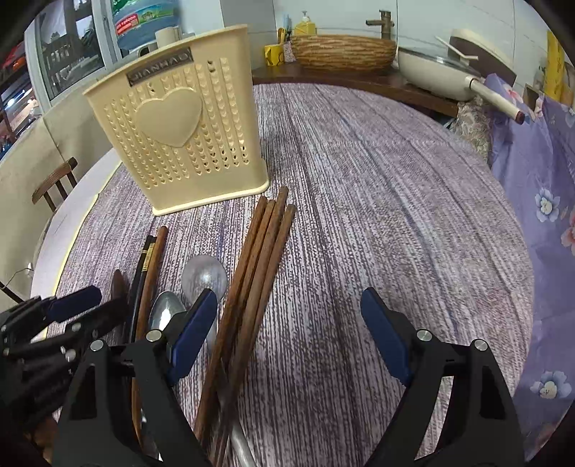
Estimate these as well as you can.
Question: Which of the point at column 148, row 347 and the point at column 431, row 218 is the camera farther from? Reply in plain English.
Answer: The point at column 431, row 218 sits farther back.

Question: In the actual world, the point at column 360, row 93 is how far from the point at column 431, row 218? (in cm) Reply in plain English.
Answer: It comes to 39.1 cm.

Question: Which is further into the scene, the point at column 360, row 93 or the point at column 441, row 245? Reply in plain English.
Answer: the point at column 360, row 93

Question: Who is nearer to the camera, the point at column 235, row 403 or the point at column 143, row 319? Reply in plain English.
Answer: The nearer one is the point at column 235, row 403.

